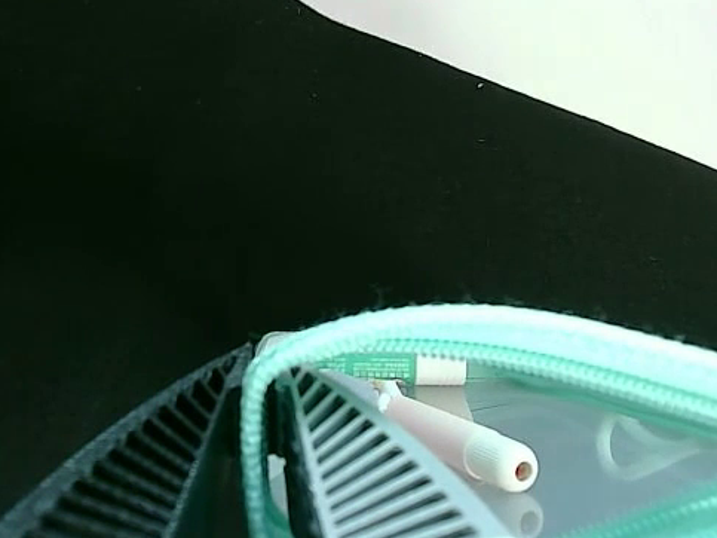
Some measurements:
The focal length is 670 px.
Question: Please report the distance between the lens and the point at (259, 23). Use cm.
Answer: 31 cm

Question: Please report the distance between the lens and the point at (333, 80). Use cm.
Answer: 31 cm

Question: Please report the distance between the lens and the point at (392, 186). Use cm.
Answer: 31 cm

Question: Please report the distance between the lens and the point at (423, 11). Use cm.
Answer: 33 cm

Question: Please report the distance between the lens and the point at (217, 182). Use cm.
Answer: 29 cm

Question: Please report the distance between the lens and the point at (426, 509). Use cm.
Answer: 9 cm

